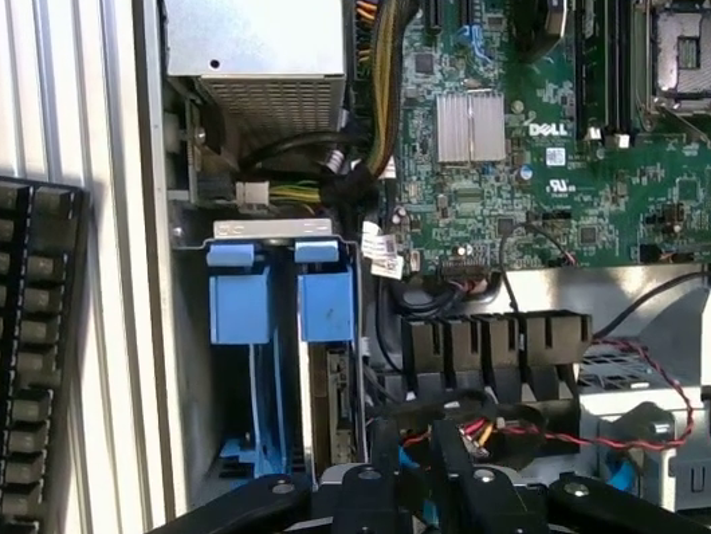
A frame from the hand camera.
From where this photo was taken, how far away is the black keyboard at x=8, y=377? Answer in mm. Roughly 330 mm.
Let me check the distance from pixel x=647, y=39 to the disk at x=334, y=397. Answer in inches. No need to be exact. Roughly 12 in.
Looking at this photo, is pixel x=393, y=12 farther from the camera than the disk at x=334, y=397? Yes.
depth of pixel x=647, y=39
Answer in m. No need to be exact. Roughly 0.34 m.
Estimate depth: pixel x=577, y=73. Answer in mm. Roughly 345 mm.
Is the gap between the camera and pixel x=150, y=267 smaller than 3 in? No.
